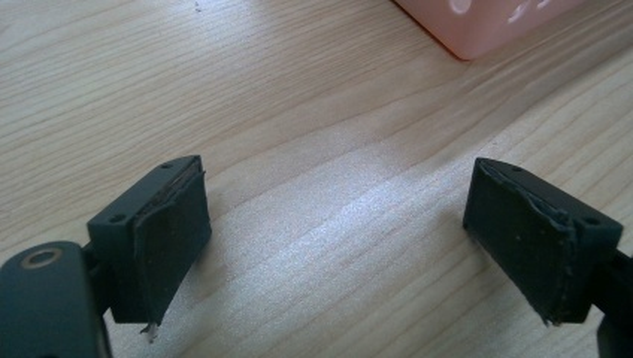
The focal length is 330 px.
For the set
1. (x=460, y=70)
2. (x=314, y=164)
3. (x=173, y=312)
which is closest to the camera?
(x=173, y=312)

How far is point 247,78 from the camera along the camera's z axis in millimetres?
129

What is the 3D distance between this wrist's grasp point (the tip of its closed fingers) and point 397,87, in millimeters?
49

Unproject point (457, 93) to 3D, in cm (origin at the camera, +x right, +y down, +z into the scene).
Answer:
(5.7, -3.5, 13.0)

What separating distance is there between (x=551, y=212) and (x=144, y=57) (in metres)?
0.146

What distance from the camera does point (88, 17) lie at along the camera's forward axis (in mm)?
138

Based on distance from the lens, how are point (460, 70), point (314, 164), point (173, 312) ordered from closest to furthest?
point (173, 312), point (314, 164), point (460, 70)

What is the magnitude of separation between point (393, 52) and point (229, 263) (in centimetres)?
10.6

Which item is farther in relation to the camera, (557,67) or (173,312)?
(557,67)

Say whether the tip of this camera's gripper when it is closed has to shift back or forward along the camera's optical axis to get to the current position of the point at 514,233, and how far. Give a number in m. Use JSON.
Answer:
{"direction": "back", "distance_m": 0.035}

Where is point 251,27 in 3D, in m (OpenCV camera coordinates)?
(-0.028, -0.066, 0.140)

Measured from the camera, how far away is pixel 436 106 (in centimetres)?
12.7

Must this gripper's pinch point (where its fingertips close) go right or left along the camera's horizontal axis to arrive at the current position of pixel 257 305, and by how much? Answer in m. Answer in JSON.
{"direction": "left", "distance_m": 0.027}

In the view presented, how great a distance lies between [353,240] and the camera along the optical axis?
10.4 cm

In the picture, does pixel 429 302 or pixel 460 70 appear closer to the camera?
pixel 429 302

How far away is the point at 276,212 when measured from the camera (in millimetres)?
107

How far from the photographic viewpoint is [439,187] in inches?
4.44

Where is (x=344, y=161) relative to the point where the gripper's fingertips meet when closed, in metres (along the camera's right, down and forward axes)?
(0.000, -0.008, 0.004)

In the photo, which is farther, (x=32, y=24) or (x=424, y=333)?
(x=32, y=24)

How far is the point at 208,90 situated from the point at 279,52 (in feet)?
0.110

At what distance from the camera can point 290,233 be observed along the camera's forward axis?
0.342 ft

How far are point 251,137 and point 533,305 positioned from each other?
96 millimetres

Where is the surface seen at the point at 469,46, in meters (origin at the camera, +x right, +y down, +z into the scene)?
(0.061, -0.053, 0.128)

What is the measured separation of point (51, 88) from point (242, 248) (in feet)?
0.322

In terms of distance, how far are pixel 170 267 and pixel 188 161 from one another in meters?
0.027

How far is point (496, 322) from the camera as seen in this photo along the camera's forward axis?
0.314ft

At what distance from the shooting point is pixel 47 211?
10.4cm
